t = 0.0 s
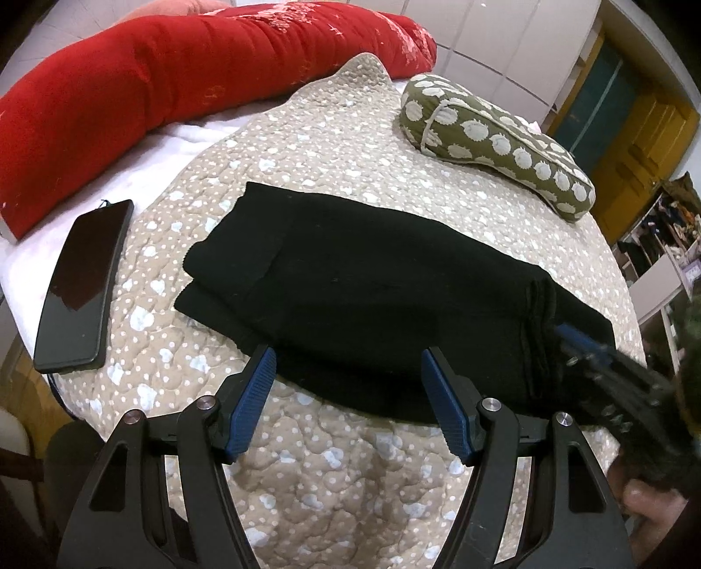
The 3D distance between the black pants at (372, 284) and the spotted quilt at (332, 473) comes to 4.5 inches.
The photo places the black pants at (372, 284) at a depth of 6.6 inches.
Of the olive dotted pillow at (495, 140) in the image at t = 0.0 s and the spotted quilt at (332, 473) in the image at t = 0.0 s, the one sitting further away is the olive dotted pillow.
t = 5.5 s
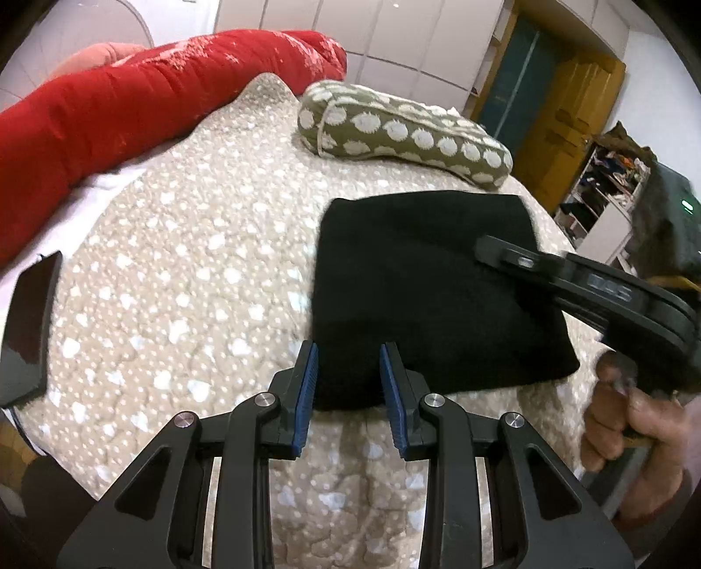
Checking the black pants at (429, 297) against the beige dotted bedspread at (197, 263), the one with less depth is the black pants.
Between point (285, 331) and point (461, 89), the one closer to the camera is point (285, 331).
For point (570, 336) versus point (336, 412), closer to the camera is point (336, 412).
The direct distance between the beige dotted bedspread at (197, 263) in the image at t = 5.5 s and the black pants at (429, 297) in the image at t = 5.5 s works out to 7.2 inches.
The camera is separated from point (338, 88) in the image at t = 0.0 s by 16.0 inches.
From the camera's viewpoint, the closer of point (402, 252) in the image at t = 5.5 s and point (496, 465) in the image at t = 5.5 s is point (496, 465) in the image at t = 5.5 s.
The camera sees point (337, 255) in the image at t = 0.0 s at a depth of 6.8 inches.
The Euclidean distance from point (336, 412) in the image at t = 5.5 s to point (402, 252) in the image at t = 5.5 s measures 4.3 inches.
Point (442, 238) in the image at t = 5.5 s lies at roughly 6.8 inches from the camera.
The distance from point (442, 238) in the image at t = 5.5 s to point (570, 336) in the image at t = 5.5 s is 9.5 inches.
